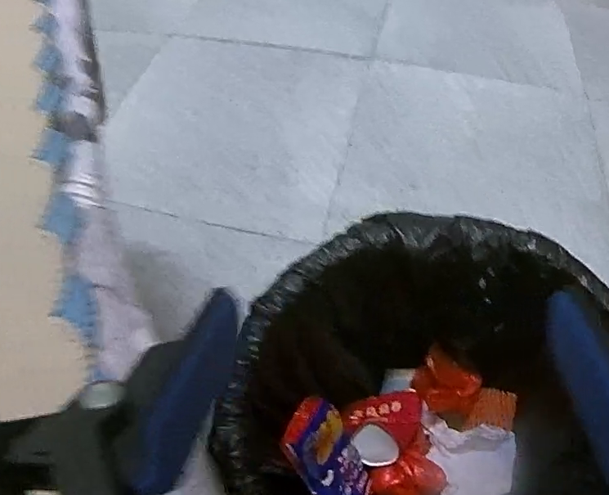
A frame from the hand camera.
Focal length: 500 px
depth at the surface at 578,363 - 3.8 in
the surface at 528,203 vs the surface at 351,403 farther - The surface at 528,203
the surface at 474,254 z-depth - 15.9 in
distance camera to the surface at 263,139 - 35.6 in
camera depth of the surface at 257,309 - 14.7 in
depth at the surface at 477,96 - 37.6 in
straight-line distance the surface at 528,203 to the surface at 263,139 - 19.1 in
